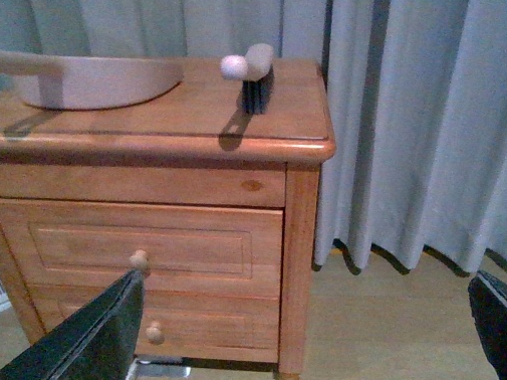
What is the separation between the fingertips and the wooden nightstand at (178, 183)? Answer in m. Return JSON. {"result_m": 0.381}
